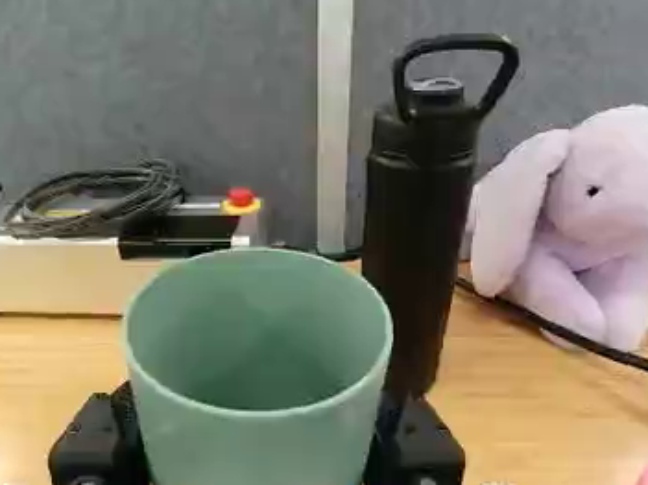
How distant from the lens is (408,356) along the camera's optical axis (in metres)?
0.350

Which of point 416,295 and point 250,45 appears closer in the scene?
point 416,295

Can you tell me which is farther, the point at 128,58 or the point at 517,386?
the point at 128,58

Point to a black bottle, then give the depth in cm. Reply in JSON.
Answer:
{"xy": [420, 240], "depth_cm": 30.8}

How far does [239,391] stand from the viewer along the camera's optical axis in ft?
0.527

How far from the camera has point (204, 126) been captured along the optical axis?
0.579 m

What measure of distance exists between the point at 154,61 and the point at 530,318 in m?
0.512

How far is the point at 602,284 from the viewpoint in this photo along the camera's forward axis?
1.515 feet

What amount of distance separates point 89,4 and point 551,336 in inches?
24.40

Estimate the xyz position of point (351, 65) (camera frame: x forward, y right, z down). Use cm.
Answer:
(57.1, 3.0, -21.2)

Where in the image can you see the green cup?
[261, 478]

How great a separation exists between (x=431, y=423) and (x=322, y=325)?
4.6 cm

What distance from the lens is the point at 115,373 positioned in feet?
1.239

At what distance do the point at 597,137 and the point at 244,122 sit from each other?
0.376 metres

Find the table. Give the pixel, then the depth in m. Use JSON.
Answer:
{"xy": [6, 388], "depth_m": 0.350}

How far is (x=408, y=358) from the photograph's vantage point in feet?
1.152

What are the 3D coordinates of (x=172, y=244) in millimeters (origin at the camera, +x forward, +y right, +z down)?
(421, -149, 2)

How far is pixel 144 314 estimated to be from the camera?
4.77 inches

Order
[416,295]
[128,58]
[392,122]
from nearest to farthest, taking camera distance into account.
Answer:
[392,122], [416,295], [128,58]

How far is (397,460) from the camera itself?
0.415ft
